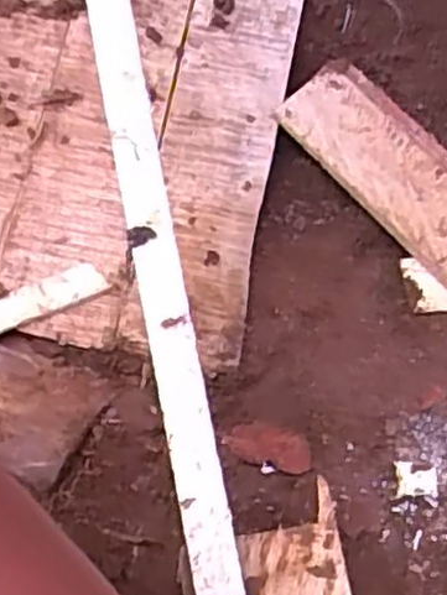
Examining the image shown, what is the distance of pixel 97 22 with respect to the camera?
0.514 meters

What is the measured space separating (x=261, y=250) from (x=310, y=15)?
9.01 inches

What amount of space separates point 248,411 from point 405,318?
0.145 m

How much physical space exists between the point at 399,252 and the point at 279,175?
0.113 meters

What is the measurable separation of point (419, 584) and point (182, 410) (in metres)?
0.192

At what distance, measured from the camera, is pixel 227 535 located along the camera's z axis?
1.363 ft

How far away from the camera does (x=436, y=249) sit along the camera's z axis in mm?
614

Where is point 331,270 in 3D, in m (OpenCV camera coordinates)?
(0.083, -0.020, 0.643)

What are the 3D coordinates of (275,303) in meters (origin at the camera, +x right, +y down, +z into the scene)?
(0.039, 0.005, 0.619)

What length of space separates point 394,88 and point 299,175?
0.125 meters

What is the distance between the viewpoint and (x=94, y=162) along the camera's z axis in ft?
2.151

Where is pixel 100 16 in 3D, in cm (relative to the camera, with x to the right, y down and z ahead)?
(-6.9, -15.9, 51.3)

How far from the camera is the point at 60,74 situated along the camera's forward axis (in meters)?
0.689

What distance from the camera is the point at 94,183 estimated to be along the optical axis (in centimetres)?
64.5

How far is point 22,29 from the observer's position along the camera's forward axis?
0.708 m

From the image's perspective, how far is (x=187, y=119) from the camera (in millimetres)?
679

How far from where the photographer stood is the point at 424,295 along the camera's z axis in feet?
2.029

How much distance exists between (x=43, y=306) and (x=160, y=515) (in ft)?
0.563
